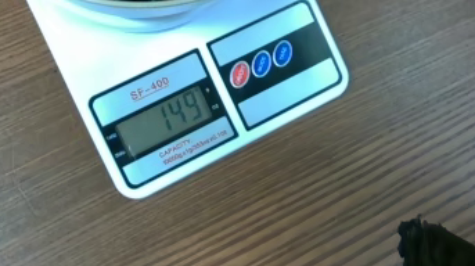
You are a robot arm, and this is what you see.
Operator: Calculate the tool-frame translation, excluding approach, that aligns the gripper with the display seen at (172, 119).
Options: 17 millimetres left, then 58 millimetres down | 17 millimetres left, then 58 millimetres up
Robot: 17 millimetres left, then 58 millimetres down
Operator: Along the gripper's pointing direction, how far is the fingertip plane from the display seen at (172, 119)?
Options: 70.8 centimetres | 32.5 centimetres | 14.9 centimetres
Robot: 14.9 centimetres
